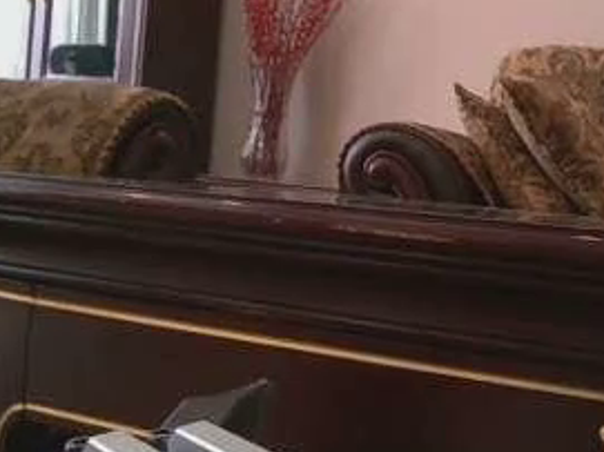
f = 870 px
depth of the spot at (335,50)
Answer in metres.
2.832 metres
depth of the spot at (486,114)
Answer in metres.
1.839 metres
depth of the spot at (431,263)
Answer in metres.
0.541 metres
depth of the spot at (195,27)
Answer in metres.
2.925 metres
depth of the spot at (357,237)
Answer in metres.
0.559 metres
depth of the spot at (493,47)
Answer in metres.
2.556 metres
